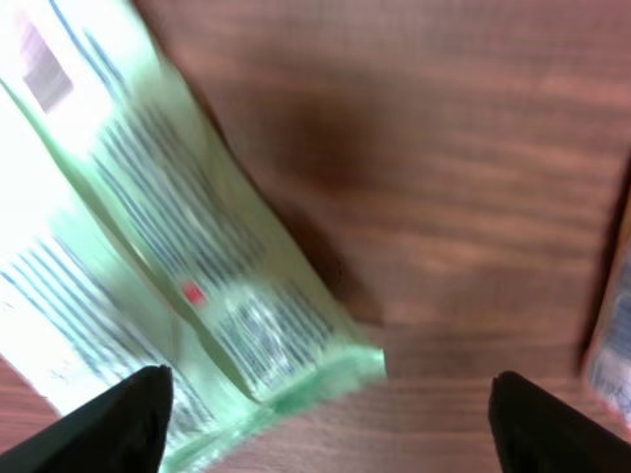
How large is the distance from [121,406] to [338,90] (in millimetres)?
84

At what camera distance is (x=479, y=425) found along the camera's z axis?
13.6cm

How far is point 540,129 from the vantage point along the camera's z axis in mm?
109

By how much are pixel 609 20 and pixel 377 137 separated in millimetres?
63

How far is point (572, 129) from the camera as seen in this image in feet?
0.357

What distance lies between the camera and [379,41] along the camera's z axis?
10.3cm

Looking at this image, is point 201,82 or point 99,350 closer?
point 201,82

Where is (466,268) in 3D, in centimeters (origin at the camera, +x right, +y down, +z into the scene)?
(4.3, 0.9, 12.0)

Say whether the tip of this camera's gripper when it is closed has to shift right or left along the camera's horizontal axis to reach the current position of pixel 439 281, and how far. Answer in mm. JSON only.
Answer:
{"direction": "right", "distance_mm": 32}

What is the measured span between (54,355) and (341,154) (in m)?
0.103

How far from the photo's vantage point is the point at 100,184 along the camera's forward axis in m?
0.114

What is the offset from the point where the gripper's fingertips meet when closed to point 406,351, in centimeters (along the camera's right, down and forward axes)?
(2.4, 0.0, 3.3)

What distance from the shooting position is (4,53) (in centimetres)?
10.6

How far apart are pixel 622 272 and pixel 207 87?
0.120 meters

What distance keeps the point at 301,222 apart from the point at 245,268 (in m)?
0.021

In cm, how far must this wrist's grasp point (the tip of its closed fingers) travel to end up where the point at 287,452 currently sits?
5.9

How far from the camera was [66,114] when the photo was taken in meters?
0.110

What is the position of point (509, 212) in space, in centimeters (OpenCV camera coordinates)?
(5.4, -0.7, 11.5)

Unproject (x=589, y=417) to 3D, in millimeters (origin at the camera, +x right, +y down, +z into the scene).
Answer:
(89, 59, 134)

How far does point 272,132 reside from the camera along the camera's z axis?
110 mm

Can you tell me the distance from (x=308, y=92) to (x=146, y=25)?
42 mm

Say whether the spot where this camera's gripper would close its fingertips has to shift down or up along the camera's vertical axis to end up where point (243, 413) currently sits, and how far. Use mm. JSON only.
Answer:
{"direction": "down", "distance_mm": 19}

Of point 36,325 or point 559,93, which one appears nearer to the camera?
point 559,93

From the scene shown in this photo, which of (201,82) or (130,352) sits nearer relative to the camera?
(201,82)

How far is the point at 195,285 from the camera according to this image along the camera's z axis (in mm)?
122
